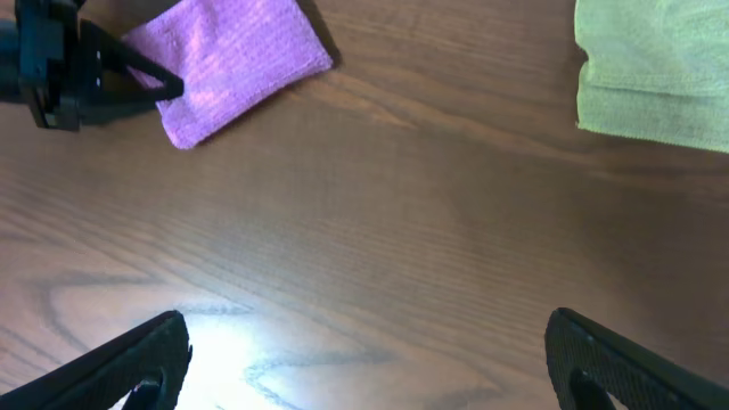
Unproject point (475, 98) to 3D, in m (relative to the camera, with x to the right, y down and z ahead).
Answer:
(0.096, -0.088, 0.310)

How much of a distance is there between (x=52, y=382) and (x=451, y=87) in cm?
31.1

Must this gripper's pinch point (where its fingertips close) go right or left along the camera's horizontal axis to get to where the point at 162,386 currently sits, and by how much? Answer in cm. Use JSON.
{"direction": "left", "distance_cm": 4.5}

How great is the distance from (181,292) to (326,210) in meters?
0.133

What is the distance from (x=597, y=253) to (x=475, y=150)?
0.121 meters

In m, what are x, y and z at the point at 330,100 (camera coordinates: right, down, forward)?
(-0.026, -0.088, 0.317)

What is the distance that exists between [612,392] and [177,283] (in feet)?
0.986

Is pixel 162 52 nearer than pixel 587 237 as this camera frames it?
No

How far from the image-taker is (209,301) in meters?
0.292

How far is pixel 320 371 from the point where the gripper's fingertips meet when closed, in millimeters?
207

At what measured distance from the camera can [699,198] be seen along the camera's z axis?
284 millimetres

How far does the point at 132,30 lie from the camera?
12.40 inches

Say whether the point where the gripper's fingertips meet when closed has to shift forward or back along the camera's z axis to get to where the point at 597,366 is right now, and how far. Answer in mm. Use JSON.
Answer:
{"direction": "back", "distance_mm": 20}

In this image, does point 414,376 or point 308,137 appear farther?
point 308,137

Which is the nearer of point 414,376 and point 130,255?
point 414,376

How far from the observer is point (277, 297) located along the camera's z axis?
0.289 meters

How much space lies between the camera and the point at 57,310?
0.298 meters

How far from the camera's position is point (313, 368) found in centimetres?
27.8

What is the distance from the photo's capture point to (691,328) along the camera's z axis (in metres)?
0.267

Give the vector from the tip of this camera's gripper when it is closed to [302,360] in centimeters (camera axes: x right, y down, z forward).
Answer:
(-4.4, 8.4, 18.5)

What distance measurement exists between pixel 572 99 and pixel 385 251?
7.86 inches

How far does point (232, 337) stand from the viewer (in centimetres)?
28.6

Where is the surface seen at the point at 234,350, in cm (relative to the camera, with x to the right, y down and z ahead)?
(-9.8, 11.3, 28.4)

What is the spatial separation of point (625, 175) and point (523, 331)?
14.8cm

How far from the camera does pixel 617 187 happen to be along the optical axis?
0.289 meters
